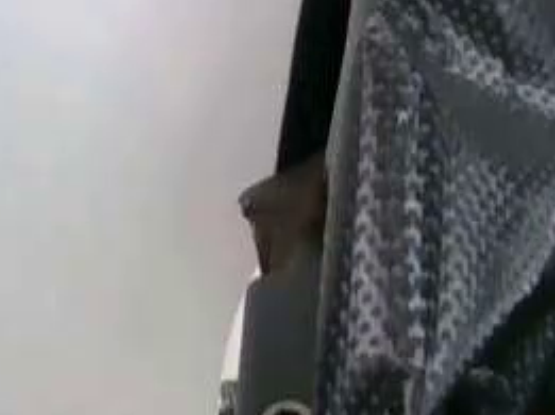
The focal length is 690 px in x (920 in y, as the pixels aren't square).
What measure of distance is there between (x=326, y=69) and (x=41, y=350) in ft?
0.799

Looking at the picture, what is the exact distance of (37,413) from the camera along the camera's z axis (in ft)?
1.620

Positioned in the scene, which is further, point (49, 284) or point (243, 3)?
point (49, 284)

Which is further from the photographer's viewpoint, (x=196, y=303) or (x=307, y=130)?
(x=196, y=303)

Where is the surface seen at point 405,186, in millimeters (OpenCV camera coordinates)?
(16, -2, 86)

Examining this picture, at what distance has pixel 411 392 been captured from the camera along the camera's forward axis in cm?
8.0

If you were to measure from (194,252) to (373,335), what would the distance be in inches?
14.80

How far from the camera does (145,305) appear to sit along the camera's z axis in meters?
0.465

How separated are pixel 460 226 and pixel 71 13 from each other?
13.10 inches

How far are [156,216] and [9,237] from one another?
0.300ft

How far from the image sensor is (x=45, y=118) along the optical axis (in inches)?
15.83

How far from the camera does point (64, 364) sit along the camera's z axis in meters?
0.478

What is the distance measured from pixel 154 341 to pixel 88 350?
45 millimetres

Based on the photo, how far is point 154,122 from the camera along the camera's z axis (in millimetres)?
410

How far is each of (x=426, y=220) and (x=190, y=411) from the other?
1.465 ft

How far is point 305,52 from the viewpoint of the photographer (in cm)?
39.8

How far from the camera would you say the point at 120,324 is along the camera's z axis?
0.469 metres

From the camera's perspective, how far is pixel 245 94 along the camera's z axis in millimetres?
410

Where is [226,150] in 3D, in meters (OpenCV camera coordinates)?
(-0.031, -0.026, 0.424)

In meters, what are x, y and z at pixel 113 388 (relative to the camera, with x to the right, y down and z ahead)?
(-0.117, 0.098, 0.492)
